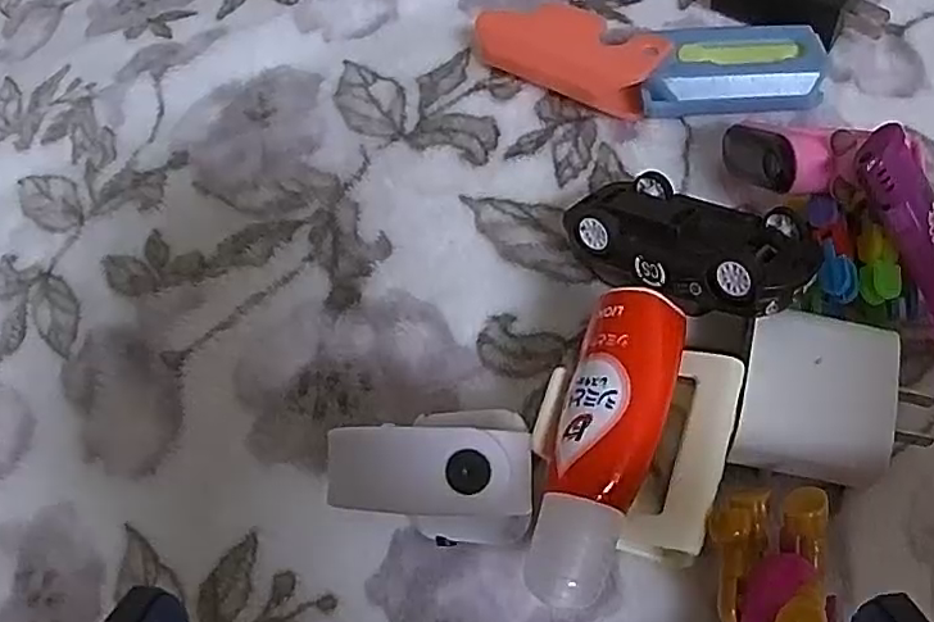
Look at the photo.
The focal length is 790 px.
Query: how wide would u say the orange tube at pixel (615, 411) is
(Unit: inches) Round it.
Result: 1 in.
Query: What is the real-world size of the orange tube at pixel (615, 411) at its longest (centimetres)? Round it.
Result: 8 cm.
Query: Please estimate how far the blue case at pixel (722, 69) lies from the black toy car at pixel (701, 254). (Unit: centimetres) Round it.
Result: 9 cm.
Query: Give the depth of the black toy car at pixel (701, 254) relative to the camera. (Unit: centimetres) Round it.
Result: 20 cm.
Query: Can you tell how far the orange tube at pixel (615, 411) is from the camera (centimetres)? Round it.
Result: 18 cm.
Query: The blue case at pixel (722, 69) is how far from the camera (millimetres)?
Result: 251 mm.
